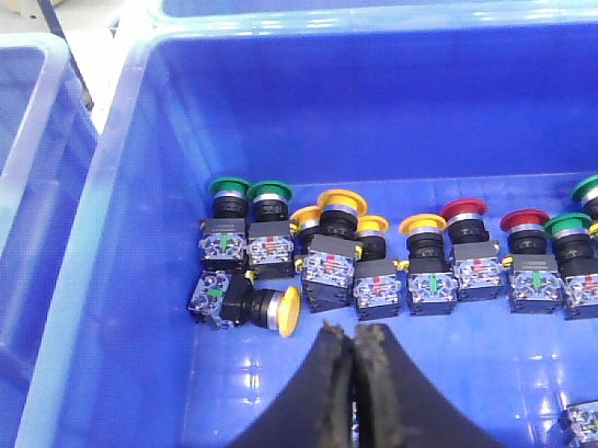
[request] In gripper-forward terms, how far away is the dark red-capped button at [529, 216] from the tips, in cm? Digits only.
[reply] 30.3
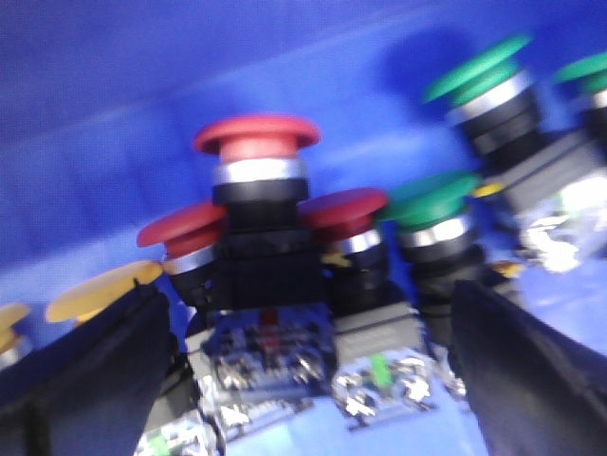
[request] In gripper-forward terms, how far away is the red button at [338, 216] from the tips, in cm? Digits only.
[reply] 3.6
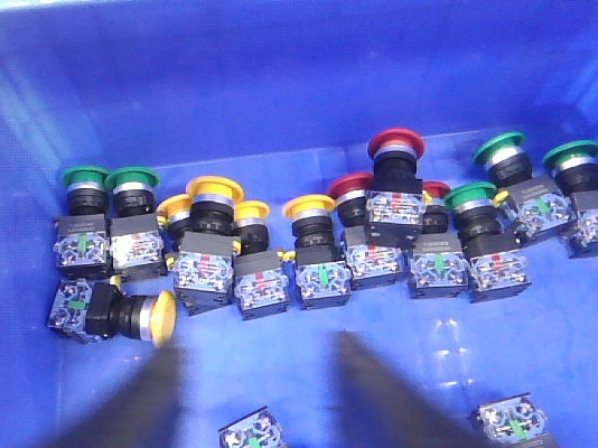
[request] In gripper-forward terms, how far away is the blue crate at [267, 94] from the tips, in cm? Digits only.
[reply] 28.4
